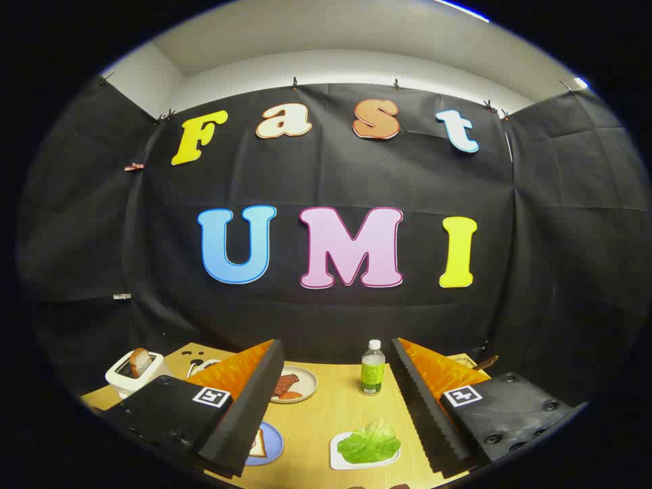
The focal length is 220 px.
At what distance from the camera does pixel (x=159, y=323) appear? (in mm) Leave out the unit.

805

Let me check the distance from the green label at (x=372, y=370) to the wooden table at (x=335, y=413). (in mm) Leave out the unit.

172

closest to cam between the green label at (x=372, y=370) and pixel (x=410, y=145)?

green label at (x=372, y=370)

